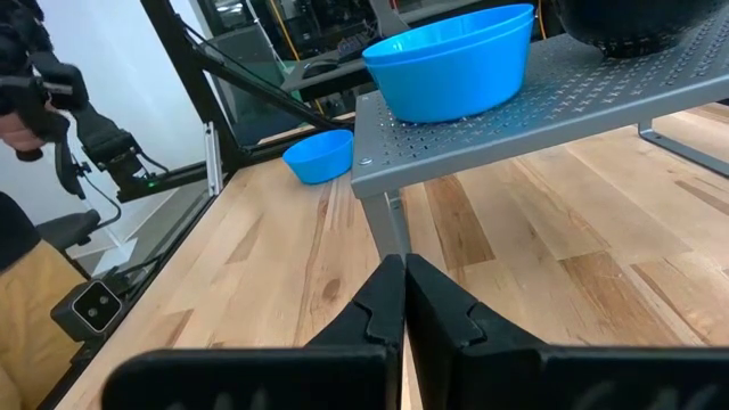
Which one's nearer, point 559,261 or point 332,186?
=> Point 559,261.
Which one's nearer, point 106,105 or point 558,293?
=> Point 558,293.
Which one's nearer, point 565,235 or point 154,70?
=> Point 565,235.
Tell me the distance from the viewpoint to point 273,50.
=> About 293.4 cm from the camera.
Checking: how far is point 332,186 from point 154,70?
=> Straight line: 260.6 cm.
